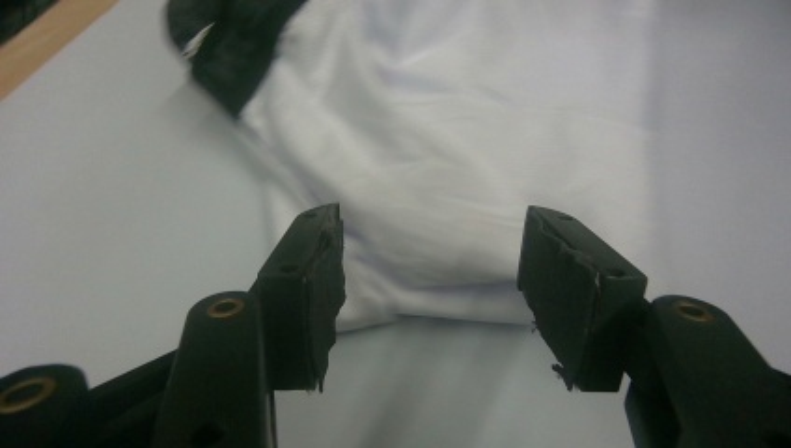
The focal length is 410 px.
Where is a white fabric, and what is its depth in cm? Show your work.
Location: (437, 118)
Opposite edges: (271, 165), (645, 153)
Apparent size = √((645 − 271)² + (165 − 153)²) = 374 px
Real size ≈ 19.5 cm
Distance from the camera = focal length × real size ÷ apparent size = 410 × 19.5 ÷ 374 = 21.4 cm
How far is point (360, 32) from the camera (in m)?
0.237
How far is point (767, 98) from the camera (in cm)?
21.2
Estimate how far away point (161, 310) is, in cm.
20.0
